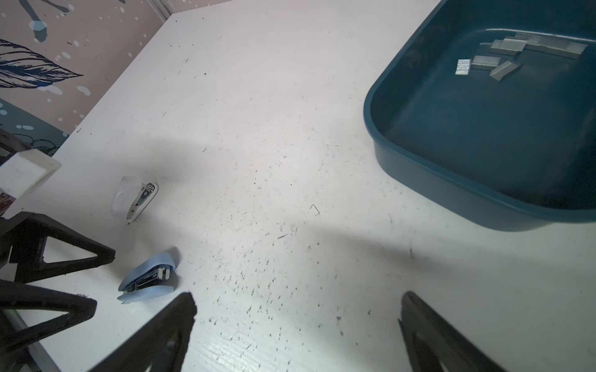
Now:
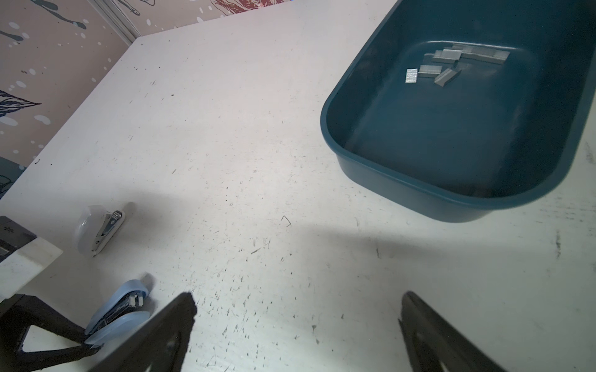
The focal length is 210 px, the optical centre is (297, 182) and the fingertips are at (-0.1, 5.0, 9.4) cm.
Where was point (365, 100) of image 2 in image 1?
[409, 90]
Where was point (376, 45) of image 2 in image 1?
[428, 31]
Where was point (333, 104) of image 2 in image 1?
[377, 93]
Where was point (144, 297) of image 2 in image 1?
[171, 271]
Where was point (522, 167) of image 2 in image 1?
[594, 178]
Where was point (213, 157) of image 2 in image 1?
[243, 138]
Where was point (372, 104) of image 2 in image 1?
[415, 96]
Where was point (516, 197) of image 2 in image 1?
[582, 211]
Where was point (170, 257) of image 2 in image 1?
[199, 233]
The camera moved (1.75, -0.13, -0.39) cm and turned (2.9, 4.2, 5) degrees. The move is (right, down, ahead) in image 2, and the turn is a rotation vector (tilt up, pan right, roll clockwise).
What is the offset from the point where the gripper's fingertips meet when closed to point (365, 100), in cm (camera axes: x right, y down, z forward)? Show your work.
Match in image 1: (409, 90)
Lens distortion: small, but non-square pixels can throw off triangulation
Depth ≈ 24.6 cm
Right of the camera ≈ 8.1 cm
Down from the camera ≈ -9.1 cm
Offset = (right, down, depth) − fingertips = (8.1, -9.1, 24.6) − (-0.1, 5.0, 9.4) = (8.2, -14.1, 15.2) cm
Between the fingers? no
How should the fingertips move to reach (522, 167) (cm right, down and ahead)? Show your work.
Match in image 1: (594, 178)
Lens distortion: small
With the camera's turn undone = (594, 178) rotated by (-2.9, -4.2, -5) degrees = (551, 166)
Shift in x = 551 − 522 = 29 px
Pixels from centre = 551 − 297 = 254 px
Depth = (focal length × move right − pixels from centre × move ahead) / shift = (210 × 1.75 − 254 × (-0.39)) / 29 = (367.5 − (-99.06)) / 29 = 466.56 / 29 = 16.1 cm
Right of the camera ≈ 17.4 cm
Down from the camera ≈ -1.1 cm
Offset = (right, down, depth) − fingertips = (17.4, -1.1, 16.1) − (-0.1, 5.0, 9.4) = (17.5, -6.1, 6.7) cm
Between the fingers? no
